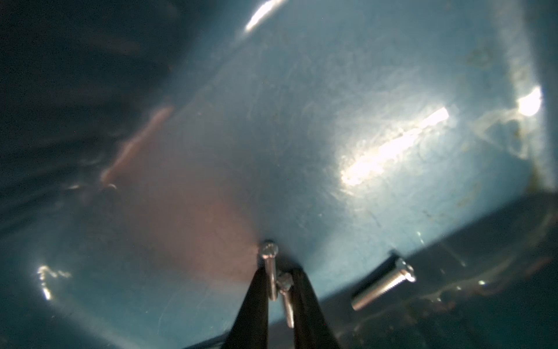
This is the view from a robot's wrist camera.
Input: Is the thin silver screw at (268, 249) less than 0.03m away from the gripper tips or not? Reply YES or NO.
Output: YES.
